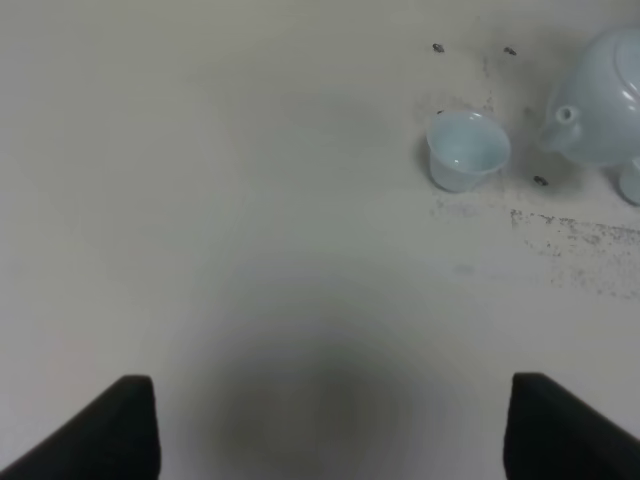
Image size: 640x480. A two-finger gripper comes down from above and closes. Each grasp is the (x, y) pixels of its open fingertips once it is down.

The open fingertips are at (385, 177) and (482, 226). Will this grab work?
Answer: No

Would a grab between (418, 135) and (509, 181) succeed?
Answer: Yes

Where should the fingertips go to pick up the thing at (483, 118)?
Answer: [[408, 143], [512, 183]]

